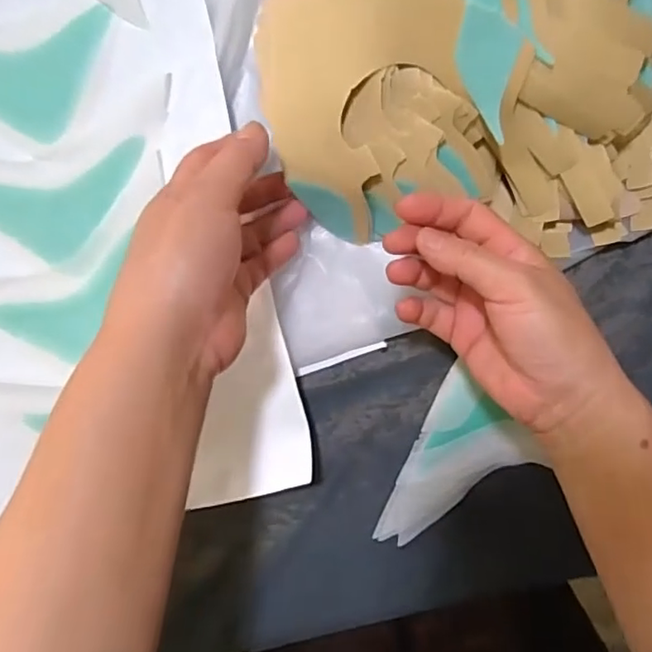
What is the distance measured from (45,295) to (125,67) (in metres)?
0.157

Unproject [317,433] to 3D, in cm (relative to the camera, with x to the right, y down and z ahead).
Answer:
(-0.3, 7.4, 41.8)

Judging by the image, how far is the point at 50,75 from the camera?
0.377 meters

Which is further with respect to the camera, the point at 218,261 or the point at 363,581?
the point at 363,581

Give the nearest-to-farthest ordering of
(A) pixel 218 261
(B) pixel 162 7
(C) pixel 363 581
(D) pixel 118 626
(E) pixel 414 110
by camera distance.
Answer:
(D) pixel 118 626 < (A) pixel 218 261 < (E) pixel 414 110 < (B) pixel 162 7 < (C) pixel 363 581

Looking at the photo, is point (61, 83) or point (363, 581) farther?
point (363, 581)

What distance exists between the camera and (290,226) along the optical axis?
36.2 cm

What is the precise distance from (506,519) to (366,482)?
0.111m

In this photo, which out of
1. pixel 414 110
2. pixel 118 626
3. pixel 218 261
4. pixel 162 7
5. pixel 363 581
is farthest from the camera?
pixel 363 581

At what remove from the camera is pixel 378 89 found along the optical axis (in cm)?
30.8

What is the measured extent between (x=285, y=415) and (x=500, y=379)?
0.471 ft

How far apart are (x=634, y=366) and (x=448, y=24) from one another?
274 mm

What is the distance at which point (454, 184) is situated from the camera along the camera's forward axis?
0.341 meters

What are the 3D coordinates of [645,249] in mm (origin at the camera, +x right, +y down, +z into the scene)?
(228, -54, 378)

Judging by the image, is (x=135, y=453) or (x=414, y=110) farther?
(x=414, y=110)

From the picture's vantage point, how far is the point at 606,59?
0.289 m

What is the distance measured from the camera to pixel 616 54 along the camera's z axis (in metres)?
0.287

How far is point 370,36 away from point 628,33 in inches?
5.71

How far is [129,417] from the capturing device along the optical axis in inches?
9.52

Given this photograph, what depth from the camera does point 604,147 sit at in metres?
0.334

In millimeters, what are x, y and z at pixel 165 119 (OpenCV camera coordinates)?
(-101, -134, 372)

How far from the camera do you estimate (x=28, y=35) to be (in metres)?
0.372

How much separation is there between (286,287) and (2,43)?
233 millimetres
